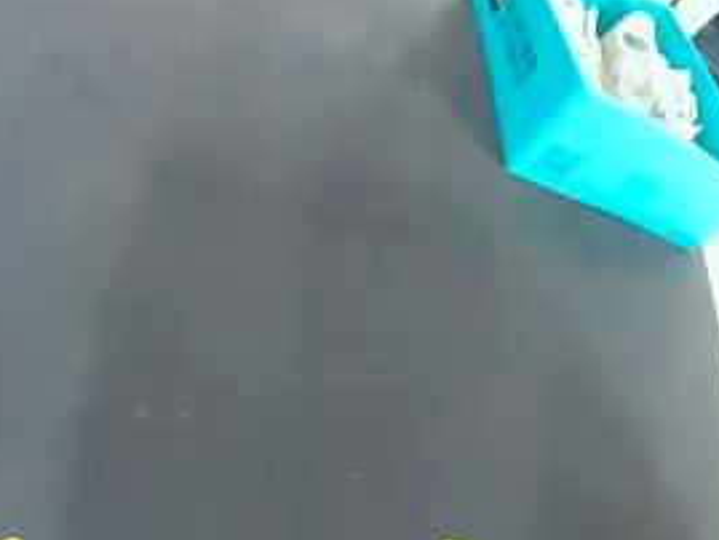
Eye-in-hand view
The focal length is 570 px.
How far away does the table at <223, 225> sit from the point where this was shot? Measure in inches. Around 16.8 inches
Report the depth value at point <105, 126>. Measure in inches. Around 17.2 inches
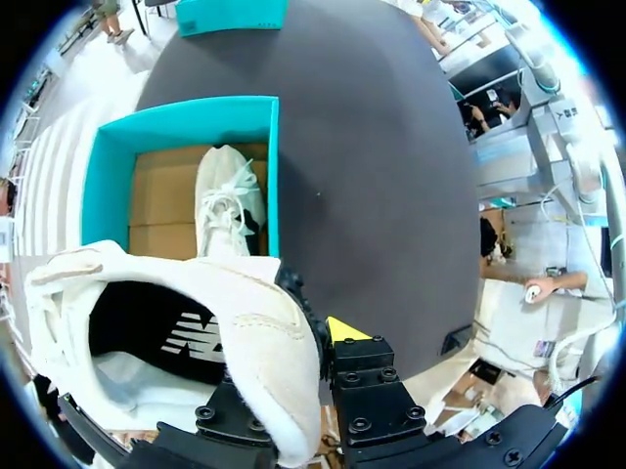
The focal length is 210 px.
How far away does the shoe at <227, 200> sit from the point where this was shot? Measure in inches. Around 9.9 inches
Report the depth value at point <203, 104>. Measure in inches. Around 7.8 inches
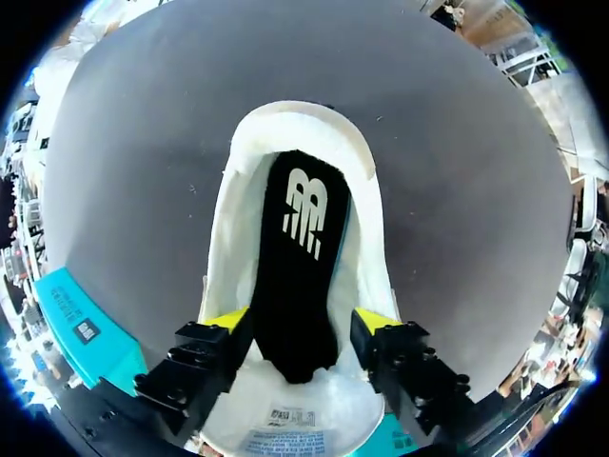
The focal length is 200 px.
How far away does point <223, 69> sit from the point where this was shot? Measure in inches. Around 5.8 inches
Report the depth value at point <235, 88>. Measure in inches. Around 6.0 inches
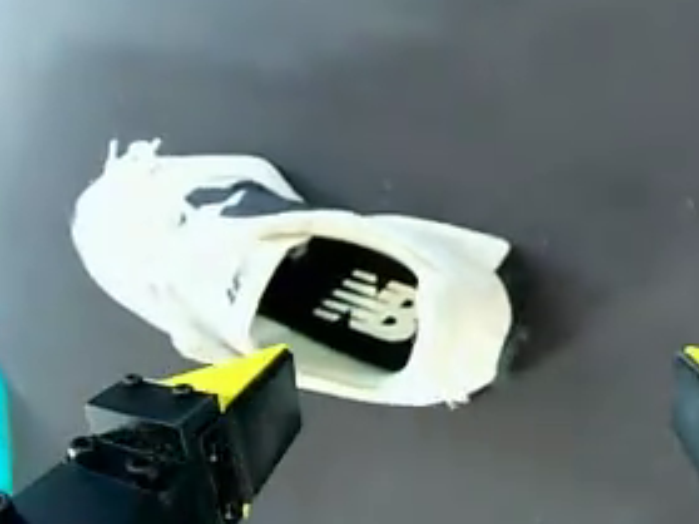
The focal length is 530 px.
How far away does the sneaker at <296, 297> sit from the point where this was shot? Measure in inches. Around 11.0 inches
Report the depth value at point <464, 13>. Measure in inches. Around 11.3 inches
